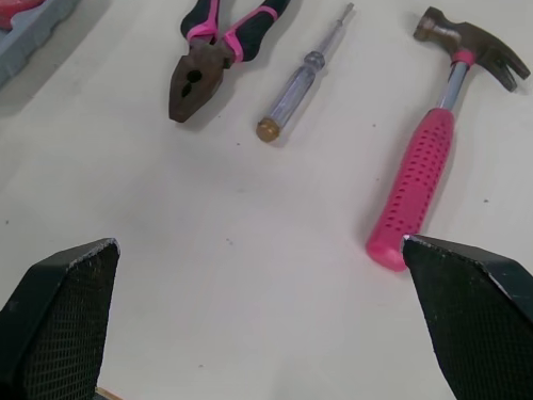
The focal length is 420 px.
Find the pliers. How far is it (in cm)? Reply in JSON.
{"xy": [198, 73], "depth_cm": 23.7}
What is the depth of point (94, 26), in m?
0.259
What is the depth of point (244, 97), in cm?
24.2
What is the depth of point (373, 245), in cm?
20.1
